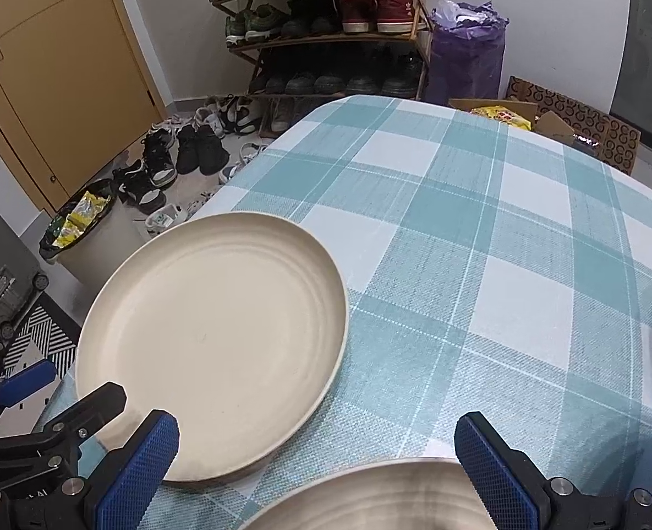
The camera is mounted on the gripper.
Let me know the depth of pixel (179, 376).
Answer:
~7.8 in.
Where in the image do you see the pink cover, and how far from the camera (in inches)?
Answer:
No pink cover in view, so I can't say.
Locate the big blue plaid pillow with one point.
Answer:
This photo doesn't show any big blue plaid pillow.
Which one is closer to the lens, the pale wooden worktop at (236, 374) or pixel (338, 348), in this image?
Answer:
The camera can't see the pale wooden worktop from here.
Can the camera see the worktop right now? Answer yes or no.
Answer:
Yes.
